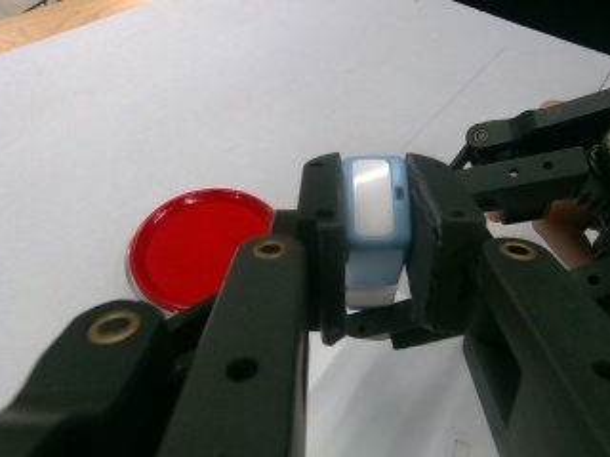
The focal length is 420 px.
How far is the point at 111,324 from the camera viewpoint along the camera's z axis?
0.07 metres

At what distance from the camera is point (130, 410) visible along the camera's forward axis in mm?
54

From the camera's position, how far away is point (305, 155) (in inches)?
10.84

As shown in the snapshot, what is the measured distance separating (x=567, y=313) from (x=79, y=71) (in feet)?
1.19

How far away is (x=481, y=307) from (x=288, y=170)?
201 mm

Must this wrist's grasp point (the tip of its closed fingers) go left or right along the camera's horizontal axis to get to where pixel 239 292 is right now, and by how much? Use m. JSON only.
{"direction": "left", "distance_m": 0.025}

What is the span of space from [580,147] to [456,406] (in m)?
0.12

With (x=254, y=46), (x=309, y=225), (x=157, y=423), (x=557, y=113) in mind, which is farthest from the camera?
(x=254, y=46)

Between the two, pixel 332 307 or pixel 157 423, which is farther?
pixel 332 307

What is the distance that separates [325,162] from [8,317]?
0.593 ft

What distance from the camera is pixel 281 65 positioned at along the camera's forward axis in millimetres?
341

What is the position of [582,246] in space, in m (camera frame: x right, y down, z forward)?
(0.105, 0.007, 0.146)

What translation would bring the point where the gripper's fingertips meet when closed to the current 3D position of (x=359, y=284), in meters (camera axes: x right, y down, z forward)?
(0.000, 0.020, 0.004)

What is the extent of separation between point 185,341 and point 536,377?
57mm

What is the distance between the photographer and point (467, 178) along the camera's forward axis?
5.28 inches

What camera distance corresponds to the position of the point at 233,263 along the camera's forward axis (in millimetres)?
75

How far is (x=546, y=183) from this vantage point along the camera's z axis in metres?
0.12

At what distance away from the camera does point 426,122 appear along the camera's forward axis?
30.0 centimetres

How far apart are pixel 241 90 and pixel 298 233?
0.850 feet

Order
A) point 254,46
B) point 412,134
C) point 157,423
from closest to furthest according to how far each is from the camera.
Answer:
point 157,423
point 412,134
point 254,46

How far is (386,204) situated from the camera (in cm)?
9.9

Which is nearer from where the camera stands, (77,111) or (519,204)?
(519,204)

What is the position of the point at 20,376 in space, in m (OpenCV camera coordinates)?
(-0.120, 0.063, 0.187)

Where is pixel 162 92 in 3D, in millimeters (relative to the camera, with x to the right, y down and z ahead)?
(-103, -100, 313)

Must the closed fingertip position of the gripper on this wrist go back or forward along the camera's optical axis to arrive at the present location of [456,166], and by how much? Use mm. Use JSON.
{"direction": "forward", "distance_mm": 37}

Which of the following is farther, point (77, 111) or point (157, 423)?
point (77, 111)

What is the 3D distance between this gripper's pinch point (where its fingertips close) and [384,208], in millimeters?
9
